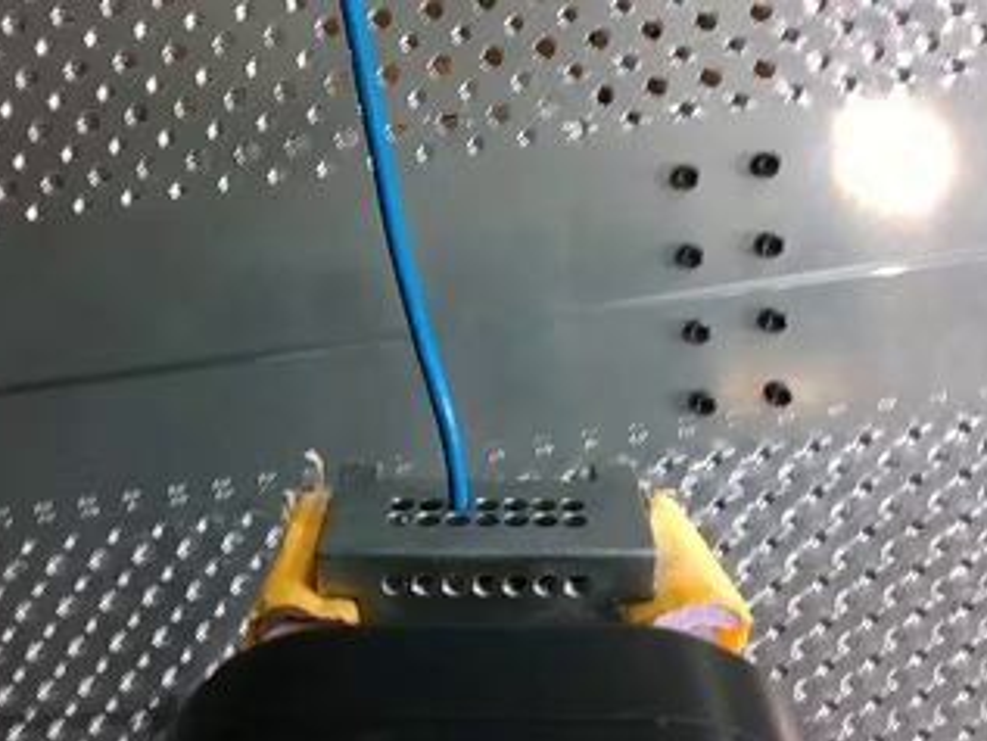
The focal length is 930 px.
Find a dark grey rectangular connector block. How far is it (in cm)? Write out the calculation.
Pixel: (537, 558)
Endpoints: (322, 546), (652, 546)
Size in the image = 652 - 322 = 330 px
Physical size ≈ 4.0 cm
Distance from the camera = focal length × physical size / size in the image = 930 × 4.0 / 330 = 11.3 cm
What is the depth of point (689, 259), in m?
0.370
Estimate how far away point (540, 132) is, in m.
0.363
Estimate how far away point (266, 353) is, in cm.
39.0
